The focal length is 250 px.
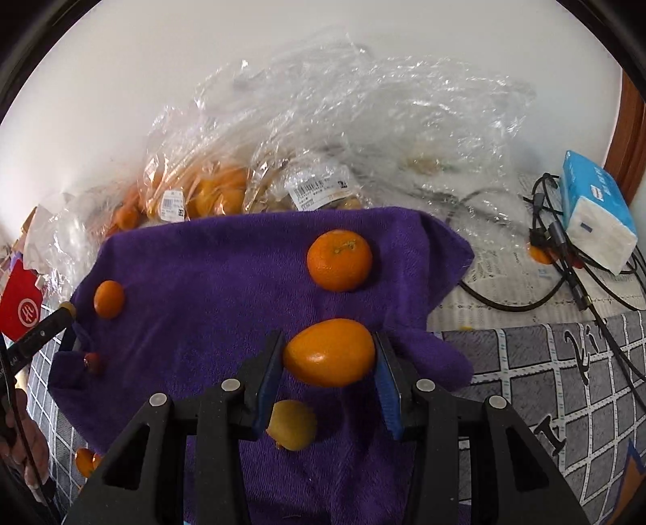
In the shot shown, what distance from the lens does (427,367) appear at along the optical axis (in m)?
0.10

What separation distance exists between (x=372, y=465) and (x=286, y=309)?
110mm

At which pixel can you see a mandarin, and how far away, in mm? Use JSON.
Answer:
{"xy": [339, 261], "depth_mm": 148}

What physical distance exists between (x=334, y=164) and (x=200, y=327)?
0.537ft

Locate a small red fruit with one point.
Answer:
[92,362]

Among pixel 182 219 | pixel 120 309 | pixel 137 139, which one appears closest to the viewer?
pixel 120 309

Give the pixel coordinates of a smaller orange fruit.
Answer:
(109,299)

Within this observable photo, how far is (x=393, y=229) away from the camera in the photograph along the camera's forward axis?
0.499 feet

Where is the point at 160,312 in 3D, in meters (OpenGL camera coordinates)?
(-0.143, -0.032, -0.177)

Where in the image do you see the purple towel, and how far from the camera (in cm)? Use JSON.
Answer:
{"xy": [202, 283], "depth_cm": 18.8}

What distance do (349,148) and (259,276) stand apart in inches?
5.04

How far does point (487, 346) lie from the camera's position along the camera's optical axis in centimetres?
12.6

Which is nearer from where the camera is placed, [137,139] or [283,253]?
[283,253]

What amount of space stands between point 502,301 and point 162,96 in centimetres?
44.5

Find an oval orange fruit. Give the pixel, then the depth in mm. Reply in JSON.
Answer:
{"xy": [329, 352], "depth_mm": 94}

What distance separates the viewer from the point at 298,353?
0.322 ft

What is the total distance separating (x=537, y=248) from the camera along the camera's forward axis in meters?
0.16

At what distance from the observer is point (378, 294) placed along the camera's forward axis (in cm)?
15.6

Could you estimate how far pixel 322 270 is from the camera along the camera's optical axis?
0.15 meters

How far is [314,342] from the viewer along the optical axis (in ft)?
0.32

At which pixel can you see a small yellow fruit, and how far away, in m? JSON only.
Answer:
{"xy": [292, 425], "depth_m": 0.101}

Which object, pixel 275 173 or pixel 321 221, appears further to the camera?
pixel 275 173

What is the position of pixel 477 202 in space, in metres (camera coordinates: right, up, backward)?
(0.133, 0.064, -0.185)
